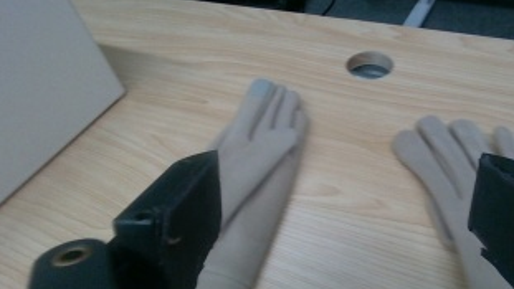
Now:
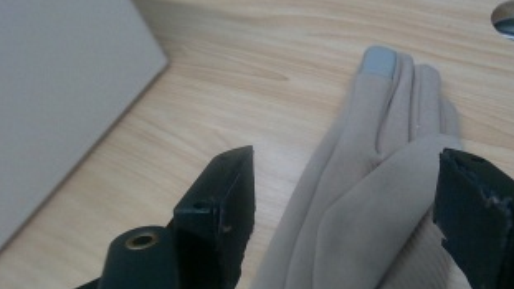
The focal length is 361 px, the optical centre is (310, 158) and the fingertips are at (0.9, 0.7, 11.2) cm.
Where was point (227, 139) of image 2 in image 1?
[161, 140]
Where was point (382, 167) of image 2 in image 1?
[248, 147]
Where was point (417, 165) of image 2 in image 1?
[269, 145]
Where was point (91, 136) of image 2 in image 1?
[64, 138]
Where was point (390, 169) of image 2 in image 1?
[252, 148]
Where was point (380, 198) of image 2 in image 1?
[244, 164]
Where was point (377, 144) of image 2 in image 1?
[251, 135]
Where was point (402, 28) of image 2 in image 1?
[288, 70]
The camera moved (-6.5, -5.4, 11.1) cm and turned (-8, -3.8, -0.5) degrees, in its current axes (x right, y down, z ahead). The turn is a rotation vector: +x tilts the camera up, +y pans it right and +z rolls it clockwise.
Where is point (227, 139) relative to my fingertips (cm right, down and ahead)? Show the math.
Match in image 1: (161, 140)
Lens distortion: small
Corrected for the turn = (161, 140) rotated by (8, 3.8, 0.5) degrees = (186, 89)
Shift in y = 89 − 139 = -50 px
Pixels from centre = 89 − 158 = -69 px
Depth = (focal length × move down − pixels from centre × move ahead) ÷ shift = (361 × (-5.4) − (-69) × 11.1) ÷ (-50) = (-1949.4 − (-765.9)) ÷ (-50) = -1183.5 ÷ (-50) = 23.7 cm
Right of the camera = (x − centre x) × depth ÷ focal length = (227 − 310) × 23.7 ÷ 361 = -5.4 cm
Down from the camera = (y − centre y) × depth ÷ focal length = (139 − 158) × 23.7 ÷ 361 = -1.2 cm
From the fingertips = (right, down, depth) − fingertips = (-5.4, -1.2, 23.7) − (0.9, 0.7, 11.2) = (-6.3, -1.9, 12.5) cm
Would closing now pinch that exact spot? no
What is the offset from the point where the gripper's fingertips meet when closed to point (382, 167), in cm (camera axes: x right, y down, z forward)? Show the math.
Match in image 1: (248, 147)
Lens distortion: small
Corrected for the turn = (248, 147) rotated by (8, 3.8, 0.5) degrees = (272, 96)
Shift in x = 272 − 382 = -110 px
Pixels from centre = 272 − 310 = -38 px
Depth = (focal length × move right − pixels from centre × move ahead) ÷ shift = (361 × (-6.5) − (-38) × 11.1) ÷ (-110) = (-2346.5 − (-421.8)) ÷ (-110) = -1924.7 ÷ (-110) = 17.5 cm
Right of the camera = (x − centre x) × depth ÷ focal length = (382 − 310) × 17.5 ÷ 361 = 3.5 cm
Down from the camera = (y − centre y) × depth ÷ focal length = (167 − 158) × 17.5 ÷ 361 = 0.4 cm
From the fingertips = (right, down, depth) − fingertips = (3.5, 0.4, 17.5) − (0.9, 0.7, 11.2) = (2.6, -0.3, 6.3) cm
Would closing now pinch that exact spot? no
